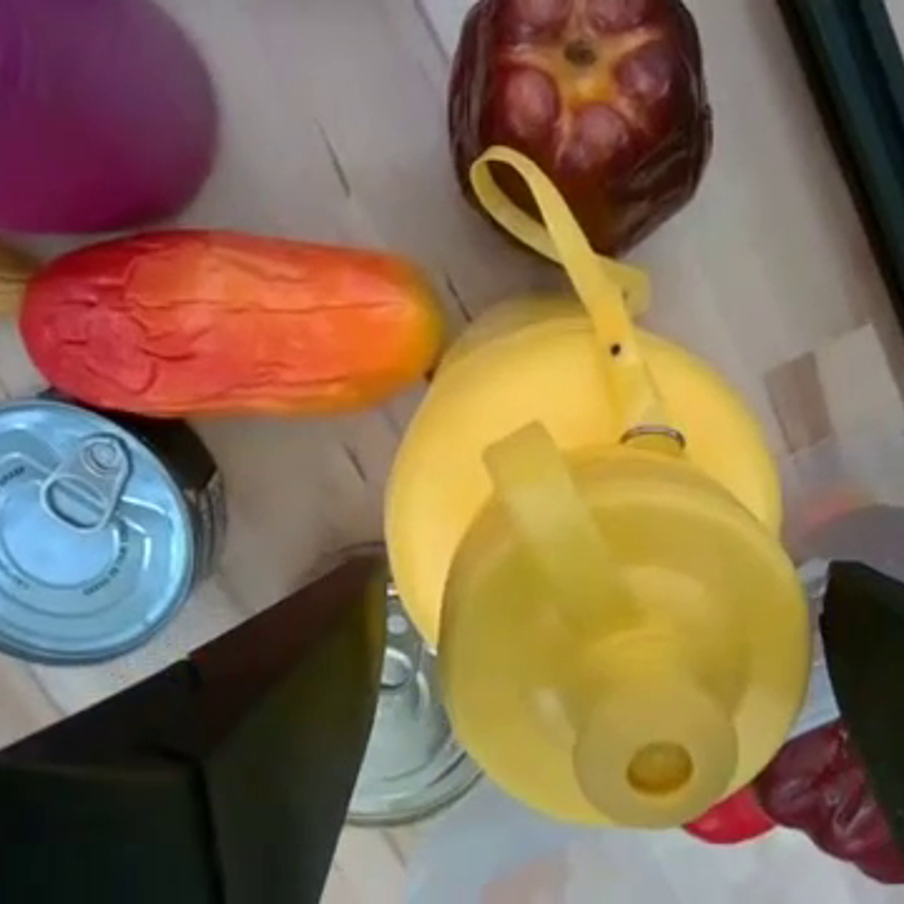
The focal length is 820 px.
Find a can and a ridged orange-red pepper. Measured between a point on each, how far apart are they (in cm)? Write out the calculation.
Can: at (66, 500), depth ~ 24.3 cm
Ridged orange-red pepper: at (194, 322), depth ~ 21.3 cm
Difference in the image plane ~ 7.0 cm
Depth difference = 24.3 - 21.3 = 3.0 cm
Straight-line distance = sqrt(difference in the image plane**2 + depth difference**2) = sqrt(7.0**2 + 3.0**2) = 7.6 cm
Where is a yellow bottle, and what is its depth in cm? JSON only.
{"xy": [596, 581], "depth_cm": 8.7}
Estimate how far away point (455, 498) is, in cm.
13.3
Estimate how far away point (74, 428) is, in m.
0.236
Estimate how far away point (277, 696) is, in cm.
7.1
